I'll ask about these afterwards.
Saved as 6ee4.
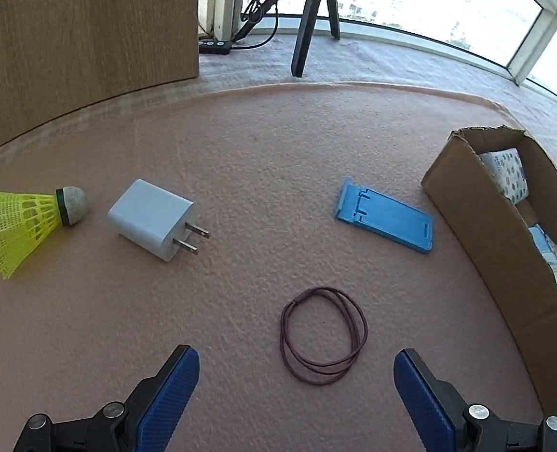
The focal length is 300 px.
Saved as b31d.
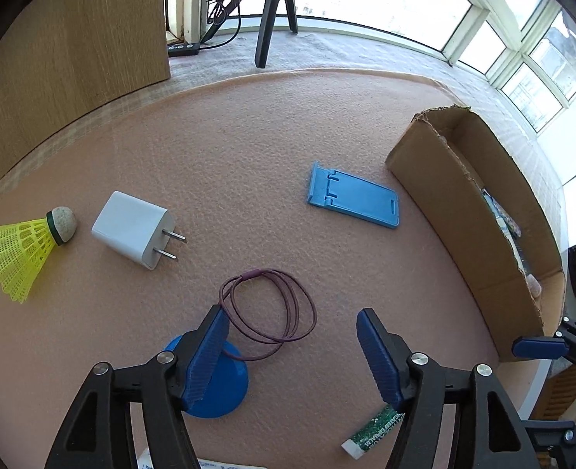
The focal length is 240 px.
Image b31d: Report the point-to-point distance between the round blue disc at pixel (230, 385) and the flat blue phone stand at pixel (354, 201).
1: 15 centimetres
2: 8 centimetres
1

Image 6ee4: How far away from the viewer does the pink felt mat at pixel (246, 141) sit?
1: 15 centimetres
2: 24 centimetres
2

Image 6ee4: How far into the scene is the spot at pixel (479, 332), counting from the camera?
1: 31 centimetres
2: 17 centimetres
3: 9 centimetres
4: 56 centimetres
2

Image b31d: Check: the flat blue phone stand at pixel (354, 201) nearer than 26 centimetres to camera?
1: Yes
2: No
1

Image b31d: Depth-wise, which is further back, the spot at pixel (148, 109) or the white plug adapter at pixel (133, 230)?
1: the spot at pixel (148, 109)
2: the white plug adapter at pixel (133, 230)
1

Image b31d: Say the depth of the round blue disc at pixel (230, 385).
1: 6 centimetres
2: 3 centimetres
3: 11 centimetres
3

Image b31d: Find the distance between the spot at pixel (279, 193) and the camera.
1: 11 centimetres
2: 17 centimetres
2

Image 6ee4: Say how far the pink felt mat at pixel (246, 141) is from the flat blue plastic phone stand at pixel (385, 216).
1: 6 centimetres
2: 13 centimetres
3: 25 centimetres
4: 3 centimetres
2

